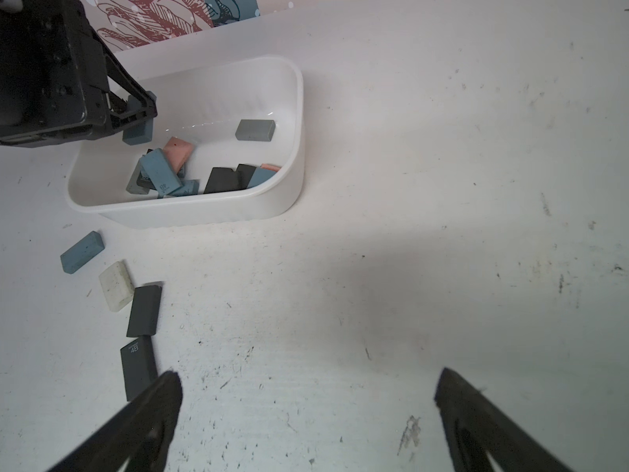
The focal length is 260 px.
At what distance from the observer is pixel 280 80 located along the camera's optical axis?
0.29 metres

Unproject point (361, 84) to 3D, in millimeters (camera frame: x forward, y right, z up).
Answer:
(330, 57, 176)

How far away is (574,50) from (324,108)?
0.898ft

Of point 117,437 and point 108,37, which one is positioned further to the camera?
point 108,37

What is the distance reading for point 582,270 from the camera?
0.21 metres

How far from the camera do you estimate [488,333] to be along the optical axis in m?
0.21

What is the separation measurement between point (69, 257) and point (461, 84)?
48.2 cm

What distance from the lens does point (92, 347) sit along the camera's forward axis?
0.26m

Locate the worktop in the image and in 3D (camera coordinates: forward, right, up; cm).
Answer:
[460, 205], at (24.8, 13.4, 2.6)

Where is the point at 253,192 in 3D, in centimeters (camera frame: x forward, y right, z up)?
(21.4, -5.0, 3.3)

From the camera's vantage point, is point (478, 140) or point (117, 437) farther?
point (478, 140)

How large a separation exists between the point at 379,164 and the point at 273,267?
14.8 centimetres

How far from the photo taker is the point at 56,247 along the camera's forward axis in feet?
1.04

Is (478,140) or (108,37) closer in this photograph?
(478,140)

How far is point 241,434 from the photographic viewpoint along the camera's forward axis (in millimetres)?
207

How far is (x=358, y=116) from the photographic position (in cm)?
31.1

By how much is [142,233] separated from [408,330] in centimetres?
30.0

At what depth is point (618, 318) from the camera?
19.6 cm
